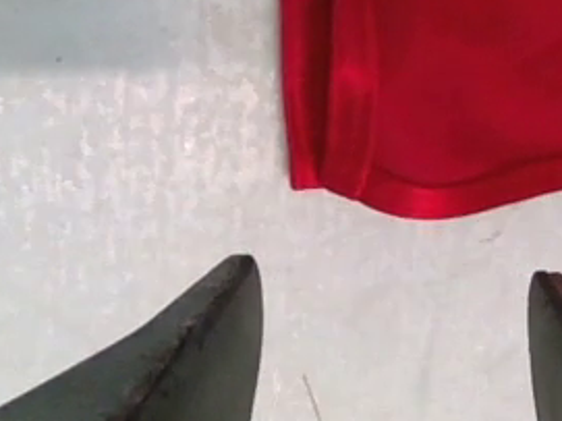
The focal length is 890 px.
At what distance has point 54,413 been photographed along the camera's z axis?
0.295ft

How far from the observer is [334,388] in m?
0.240

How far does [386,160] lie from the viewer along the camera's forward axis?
0.666ft

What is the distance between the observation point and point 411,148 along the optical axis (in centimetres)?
20.3

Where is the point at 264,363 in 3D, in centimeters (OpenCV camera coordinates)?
(-0.3, 3.8, 22.7)

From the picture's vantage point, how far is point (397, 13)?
0.604 feet

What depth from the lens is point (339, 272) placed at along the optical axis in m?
0.218

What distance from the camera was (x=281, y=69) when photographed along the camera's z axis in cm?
18.4

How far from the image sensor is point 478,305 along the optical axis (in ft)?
0.782

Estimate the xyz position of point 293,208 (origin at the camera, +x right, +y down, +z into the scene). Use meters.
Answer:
(0.004, -0.001, 0.204)

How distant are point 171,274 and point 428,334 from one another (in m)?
0.075

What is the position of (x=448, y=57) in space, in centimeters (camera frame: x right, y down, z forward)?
(3.7, -3.4, 19.3)

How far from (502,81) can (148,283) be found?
9.2 cm

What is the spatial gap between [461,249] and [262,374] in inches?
2.34

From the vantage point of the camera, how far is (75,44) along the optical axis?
17.1 centimetres
